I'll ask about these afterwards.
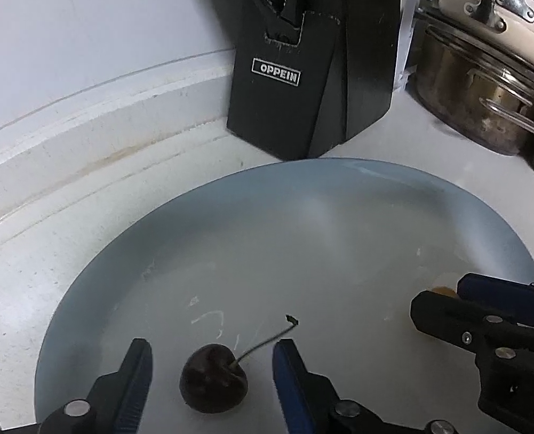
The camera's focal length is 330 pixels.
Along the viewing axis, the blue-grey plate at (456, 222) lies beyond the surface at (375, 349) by 67 millimeters.
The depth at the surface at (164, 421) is 113 millimeters.
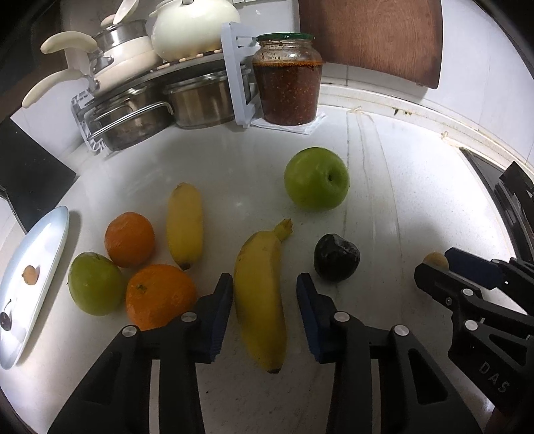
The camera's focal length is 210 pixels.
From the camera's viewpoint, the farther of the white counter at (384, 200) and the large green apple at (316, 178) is the white counter.
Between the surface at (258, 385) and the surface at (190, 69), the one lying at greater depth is the surface at (190, 69).
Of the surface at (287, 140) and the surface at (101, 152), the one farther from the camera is the surface at (101, 152).
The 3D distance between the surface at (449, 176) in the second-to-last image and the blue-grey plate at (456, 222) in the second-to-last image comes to 86 millimeters.
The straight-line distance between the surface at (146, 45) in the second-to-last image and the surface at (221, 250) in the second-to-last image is 172 millimeters.
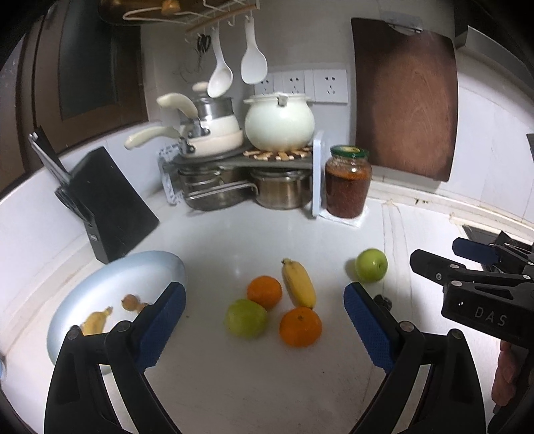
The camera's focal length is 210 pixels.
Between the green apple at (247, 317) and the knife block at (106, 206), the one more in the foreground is the green apple.
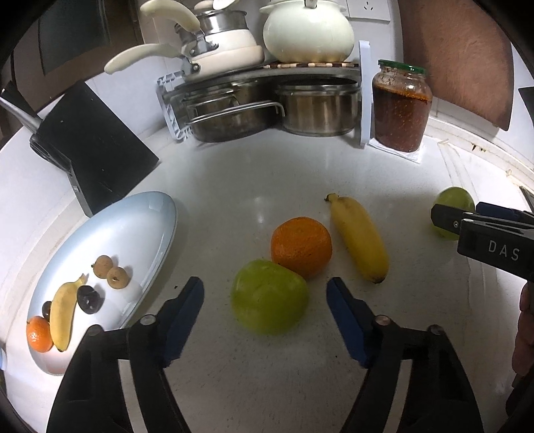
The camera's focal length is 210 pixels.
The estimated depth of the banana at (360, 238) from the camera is 141 millimeters.
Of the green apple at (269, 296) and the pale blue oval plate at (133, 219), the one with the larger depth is the pale blue oval plate.
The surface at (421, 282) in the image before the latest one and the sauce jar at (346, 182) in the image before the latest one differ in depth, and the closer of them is the surface at (421, 282) in the image before the latest one.
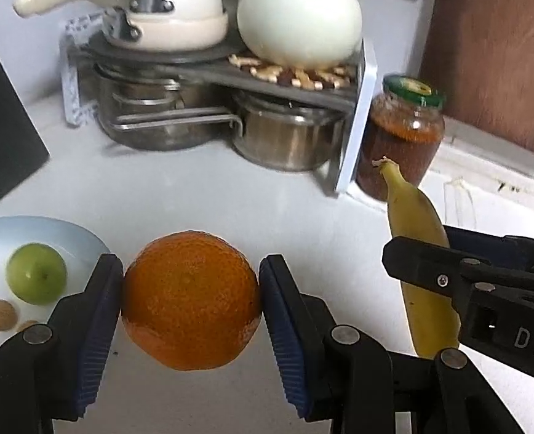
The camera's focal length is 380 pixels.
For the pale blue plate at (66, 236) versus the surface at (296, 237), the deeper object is the surface at (296, 237).
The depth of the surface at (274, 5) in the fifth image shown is 371 millimeters.
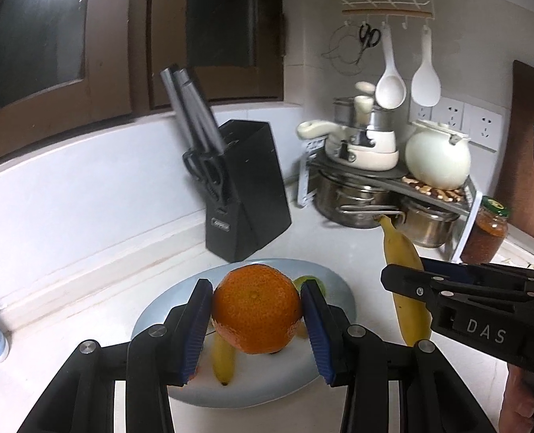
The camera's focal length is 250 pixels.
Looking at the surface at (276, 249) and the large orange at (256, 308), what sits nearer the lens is the large orange at (256, 308).
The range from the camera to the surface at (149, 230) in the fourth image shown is 214 millimeters.
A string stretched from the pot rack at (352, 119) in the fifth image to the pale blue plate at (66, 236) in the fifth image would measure 311 millimeters.
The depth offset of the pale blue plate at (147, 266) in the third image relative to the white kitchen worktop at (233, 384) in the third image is 153 millimeters.
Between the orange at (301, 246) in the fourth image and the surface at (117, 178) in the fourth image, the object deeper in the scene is the surface at (117, 178) in the fourth image.
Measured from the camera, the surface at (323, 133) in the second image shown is 260 millimeters away.
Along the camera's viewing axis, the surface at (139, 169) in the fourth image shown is 315 millimeters out.
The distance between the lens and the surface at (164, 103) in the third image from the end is 334 millimeters.
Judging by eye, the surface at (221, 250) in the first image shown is 179 millimeters from the camera.
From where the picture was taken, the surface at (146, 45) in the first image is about 219 millimeters away.
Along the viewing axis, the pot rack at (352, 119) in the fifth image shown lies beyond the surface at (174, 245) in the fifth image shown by 277 millimeters.
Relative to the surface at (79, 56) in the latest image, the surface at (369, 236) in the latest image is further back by 283 millimeters.
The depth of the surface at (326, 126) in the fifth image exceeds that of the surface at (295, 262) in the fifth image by 95 millimeters.
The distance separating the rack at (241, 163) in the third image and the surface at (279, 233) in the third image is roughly 160 millimeters.
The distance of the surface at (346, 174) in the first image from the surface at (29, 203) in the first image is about 233 millimeters.
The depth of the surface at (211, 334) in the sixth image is 283 millimeters.
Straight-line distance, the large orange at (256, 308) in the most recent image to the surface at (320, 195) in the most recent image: 492 millimeters.
